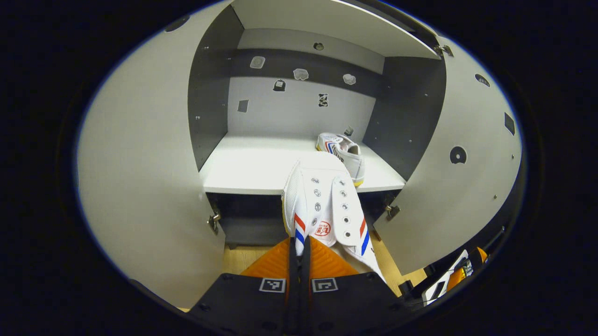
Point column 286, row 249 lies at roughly 10.0 cm from the camera.
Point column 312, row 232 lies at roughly 13.5 cm from the camera.
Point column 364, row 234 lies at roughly 12.3 cm from the camera.
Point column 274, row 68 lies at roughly 26.8 cm from the camera.
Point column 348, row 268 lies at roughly 7.2 cm from the camera.
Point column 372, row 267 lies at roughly 9.1 cm from the camera.
